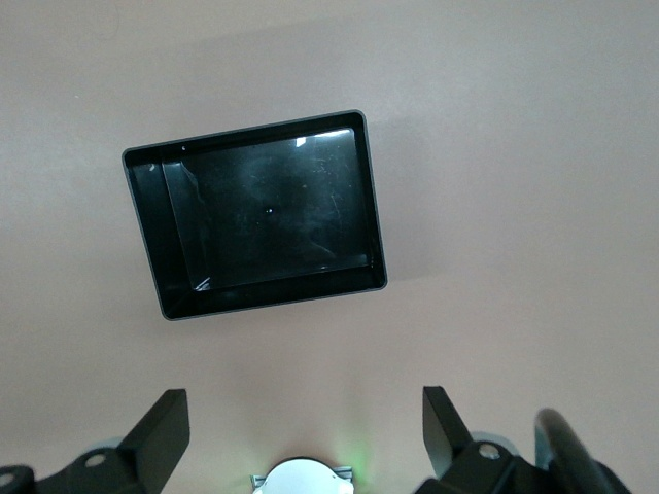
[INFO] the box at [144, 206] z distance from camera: 55.4 centimetres
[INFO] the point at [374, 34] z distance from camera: 57.5 centimetres
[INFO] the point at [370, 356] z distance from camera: 68.5 centimetres
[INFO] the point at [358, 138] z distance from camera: 57.0 centimetres
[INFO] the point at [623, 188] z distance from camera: 61.7 centimetres
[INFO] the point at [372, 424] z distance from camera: 71.3 centimetres
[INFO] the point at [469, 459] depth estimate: 10.1 centimetres
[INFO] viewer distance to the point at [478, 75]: 58.5 centimetres
